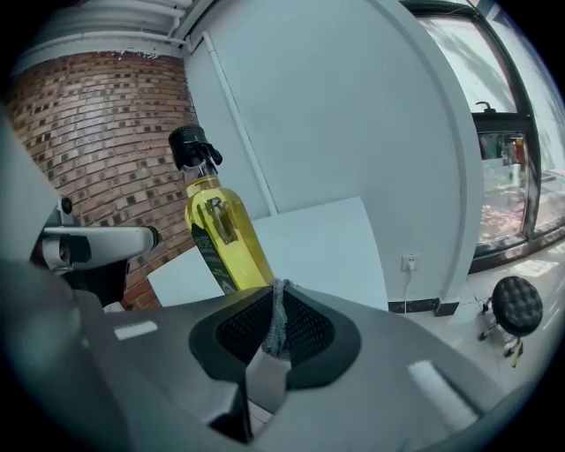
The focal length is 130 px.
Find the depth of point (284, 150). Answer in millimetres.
Its depth is about 569 mm.
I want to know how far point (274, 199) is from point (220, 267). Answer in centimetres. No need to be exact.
Just about 62 cm.
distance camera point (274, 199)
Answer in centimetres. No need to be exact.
About 70 cm.
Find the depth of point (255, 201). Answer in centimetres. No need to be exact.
About 77 cm.
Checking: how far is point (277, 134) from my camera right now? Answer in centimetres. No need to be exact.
55 cm or so.
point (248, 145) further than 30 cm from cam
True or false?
True
